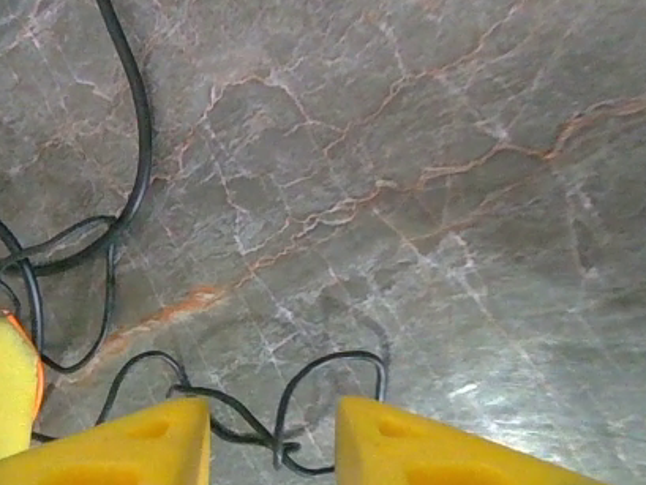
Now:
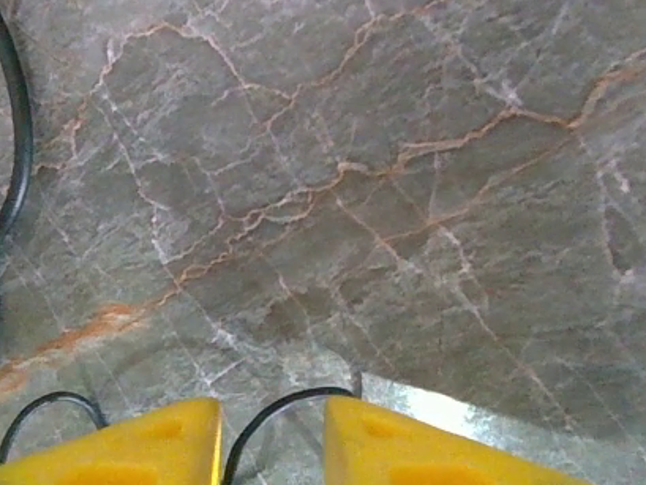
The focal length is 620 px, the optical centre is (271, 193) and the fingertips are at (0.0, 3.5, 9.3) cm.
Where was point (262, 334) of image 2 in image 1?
[314, 312]
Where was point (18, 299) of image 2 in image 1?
[128, 280]
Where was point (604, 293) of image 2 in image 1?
[573, 285]
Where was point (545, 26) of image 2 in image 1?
[527, 84]
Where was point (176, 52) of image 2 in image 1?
[260, 96]
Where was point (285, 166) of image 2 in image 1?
[336, 182]
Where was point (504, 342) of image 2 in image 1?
[499, 322]
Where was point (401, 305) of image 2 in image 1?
[421, 291]
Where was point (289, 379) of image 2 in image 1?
[333, 349]
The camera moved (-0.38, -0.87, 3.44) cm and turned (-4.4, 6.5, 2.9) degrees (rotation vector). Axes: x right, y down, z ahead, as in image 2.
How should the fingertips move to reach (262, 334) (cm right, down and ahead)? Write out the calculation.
Match in image 1: (314, 312)
Lens distortion: small
Without the rotation = (314, 312) rotated by (4.4, -6.5, -2.9) degrees = (248, 263)
Disparity in y = 263 - 334 = -71 px
Pixels from centre = 263 - 193 = 70 px
Depth = (focal length * move down - pixels from centre * move ahead) / disparity = (620 * (-0.87) - 70 * 3.44) / (-71) = (-539.4 - 240.8) / (-71) = -780.2 / (-71) = 11.0 cm
Right of the camera = (x - centre x) * depth / focal length = (262 - 271) * 11.0 / 620 = -0.2 cm
Down from the camera = (y - centre y) * depth / focal length = (334 - 193) * 11.0 / 620 = 2.5 cm
Offset = (right, down, depth) - fingertips = (-0.2, 2.5, 11.0) - (0.0, 3.5, 9.3) = (-0.2, -1.0, 1.7) cm
Between the fingers? no
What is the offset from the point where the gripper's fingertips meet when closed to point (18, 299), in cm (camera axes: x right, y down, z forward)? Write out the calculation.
Match in image 1: (128, 280)
Lens distortion: small
Without the rotation = (128, 280) rotated by (4.4, -6.5, -2.9) degrees = (57, 243)
Disparity in y = 243 - 299 = -56 px
Pixels from centre = 243 - 193 = 50 px
Depth = (focal length * move down - pixels from centre * move ahead) / disparity = (620 * (-0.87) - 50 * 3.44) / (-56) = (-539.4 - 172) / (-56) = -711.4 / (-56) = 12.7 cm
Right of the camera = (x - centre x) * depth / focal length = (18 - 271) * 12.7 / 620 = -5.2 cm
Down from the camera = (y - centre y) * depth / focal length = (299 - 193) * 12.7 / 620 = 2.2 cm
Offset = (right, down, depth) - fingertips = (-5.2, 2.2, 12.7) - (0.0, 3.5, 9.3) = (-5.2, -1.3, 3.4) cm
Between the fingers? no
